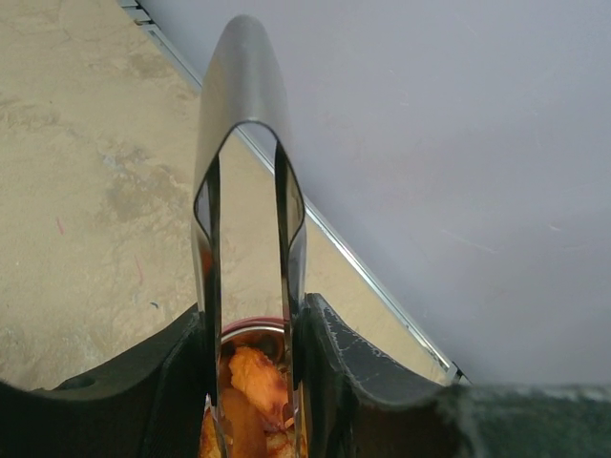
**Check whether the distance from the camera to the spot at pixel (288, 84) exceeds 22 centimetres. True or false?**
True.

